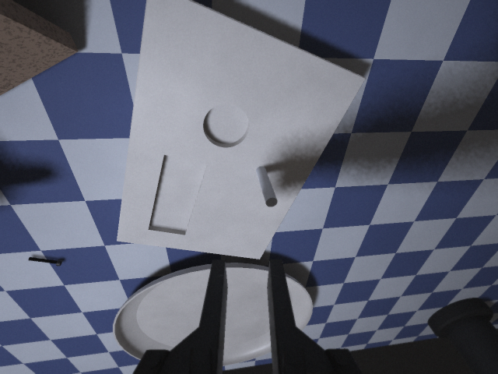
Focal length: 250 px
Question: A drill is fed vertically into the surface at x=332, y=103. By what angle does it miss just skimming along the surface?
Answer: 90°.

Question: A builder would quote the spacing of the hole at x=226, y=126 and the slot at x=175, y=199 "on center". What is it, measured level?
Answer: 6.3 cm.

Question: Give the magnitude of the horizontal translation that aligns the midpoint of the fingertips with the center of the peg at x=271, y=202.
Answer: 2.3 cm.

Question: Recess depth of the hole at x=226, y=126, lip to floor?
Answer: 0.5 cm.

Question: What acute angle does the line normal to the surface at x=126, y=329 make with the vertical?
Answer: 34°.

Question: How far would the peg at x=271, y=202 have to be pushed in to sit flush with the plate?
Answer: 3.4 cm.

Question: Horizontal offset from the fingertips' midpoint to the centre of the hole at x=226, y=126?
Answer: 4.6 cm.

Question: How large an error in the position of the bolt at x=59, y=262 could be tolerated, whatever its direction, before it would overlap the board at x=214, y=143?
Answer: 6.7 cm.

